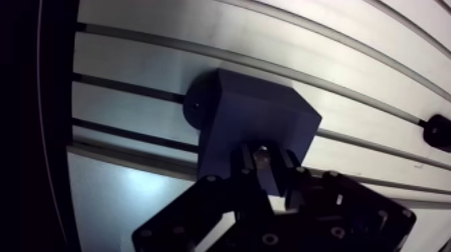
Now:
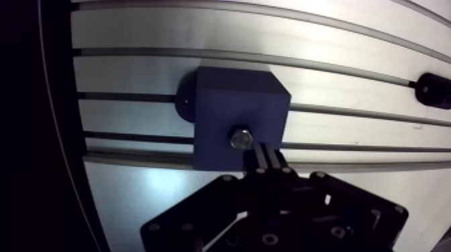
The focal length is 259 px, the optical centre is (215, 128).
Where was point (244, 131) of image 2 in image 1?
[264, 147]
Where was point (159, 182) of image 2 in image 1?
[147, 187]
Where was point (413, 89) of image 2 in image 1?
[422, 128]
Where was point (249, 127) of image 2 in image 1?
[269, 146]
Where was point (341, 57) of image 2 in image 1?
[363, 85]
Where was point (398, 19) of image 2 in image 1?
[422, 57]
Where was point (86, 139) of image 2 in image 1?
[74, 127]
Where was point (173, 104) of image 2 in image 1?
[181, 105]
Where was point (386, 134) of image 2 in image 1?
[388, 169]
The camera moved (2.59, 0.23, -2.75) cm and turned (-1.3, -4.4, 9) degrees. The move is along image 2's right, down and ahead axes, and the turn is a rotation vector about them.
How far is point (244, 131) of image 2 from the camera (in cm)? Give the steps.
Same point in image 1: (264, 147)
Lens distortion: small
With the camera's turn undone = (264, 147) rotated by (1.3, 4.4, -9) degrees = (287, 132)
Shift in x = 287 − 244 = 43 px
Pixels from centre = 287 − 215 = 72 px
Depth = (focal length × move right − pixels from centre × move ahead) ÷ shift = (259 × 2.59 − 72 × (-2.75)) ÷ 43 = (670.81 − (-198)) ÷ 43 = 868.81 ÷ 43 = 20.2 cm
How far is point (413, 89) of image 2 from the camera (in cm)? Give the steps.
Same point in image 1: (422, 128)
Lens distortion: too large to triangulate
Estimated depth ≈ 26.7 cm
